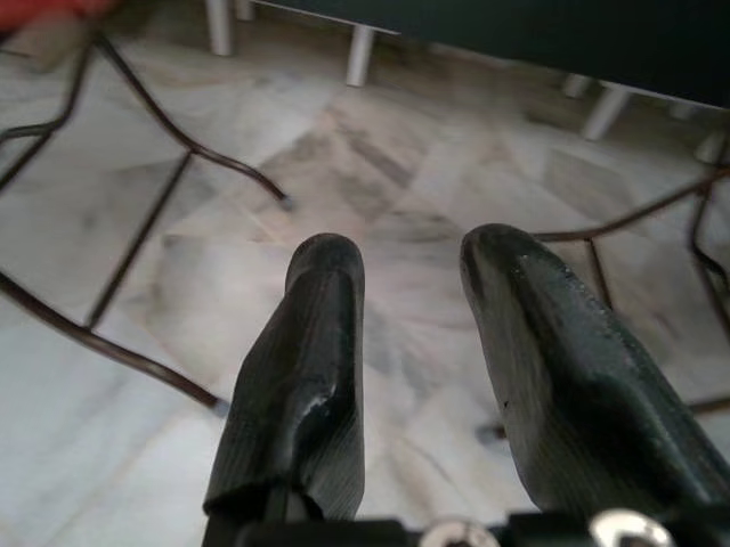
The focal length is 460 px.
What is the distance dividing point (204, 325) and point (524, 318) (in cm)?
78.0

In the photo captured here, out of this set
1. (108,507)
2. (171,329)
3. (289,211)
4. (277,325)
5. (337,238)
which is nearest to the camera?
(277,325)

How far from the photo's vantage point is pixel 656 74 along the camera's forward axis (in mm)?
871

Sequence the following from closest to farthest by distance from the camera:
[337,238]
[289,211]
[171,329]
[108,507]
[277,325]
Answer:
[277,325], [337,238], [108,507], [171,329], [289,211]

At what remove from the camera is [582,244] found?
0.977m

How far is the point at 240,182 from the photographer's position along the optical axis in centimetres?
97.3

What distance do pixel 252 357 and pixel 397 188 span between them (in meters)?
1.014

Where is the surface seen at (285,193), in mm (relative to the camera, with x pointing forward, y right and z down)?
(984, -161, -156)

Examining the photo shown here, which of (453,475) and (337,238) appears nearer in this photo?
(337,238)

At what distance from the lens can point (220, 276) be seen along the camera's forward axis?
83.8 cm

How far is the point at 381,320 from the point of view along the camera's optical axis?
2.799 ft

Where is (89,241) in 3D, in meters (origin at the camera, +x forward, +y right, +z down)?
(0.824, -0.486, -0.045)

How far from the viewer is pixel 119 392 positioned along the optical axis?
2.312 feet

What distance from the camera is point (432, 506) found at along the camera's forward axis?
696 mm

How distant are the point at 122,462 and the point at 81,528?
0.086 m

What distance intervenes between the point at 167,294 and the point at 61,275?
0.176 m

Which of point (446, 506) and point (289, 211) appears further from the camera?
point (289, 211)

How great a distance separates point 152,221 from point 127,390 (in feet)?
1.040

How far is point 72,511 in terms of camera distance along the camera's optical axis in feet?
2.014

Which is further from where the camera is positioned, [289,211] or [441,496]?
[289,211]

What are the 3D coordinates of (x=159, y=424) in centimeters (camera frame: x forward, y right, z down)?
(68.9, -30.3, 23.8)

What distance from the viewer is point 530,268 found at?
0.241ft

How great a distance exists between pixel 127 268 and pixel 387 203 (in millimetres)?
536
